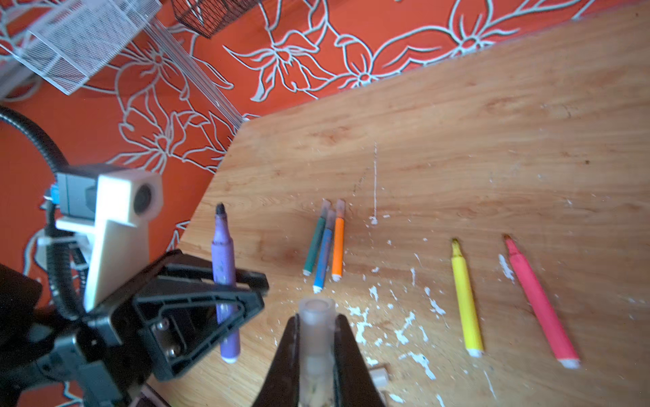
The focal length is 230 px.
closer one (pixel (x=405, y=247), pixel (x=393, y=21)) ... pixel (x=405, y=247)
camera-nearest of pixel (x=406, y=362) and pixel (x=423, y=128) ... pixel (x=406, y=362)
Euclidean pixel (x=406, y=362)–pixel (x=362, y=110) (cm) ... 46.5
pixel (x=362, y=110) depth from viewpoint (cm) ... 54.3
pixel (x=561, y=354) distance from viewpoint (cm) ... 20.8
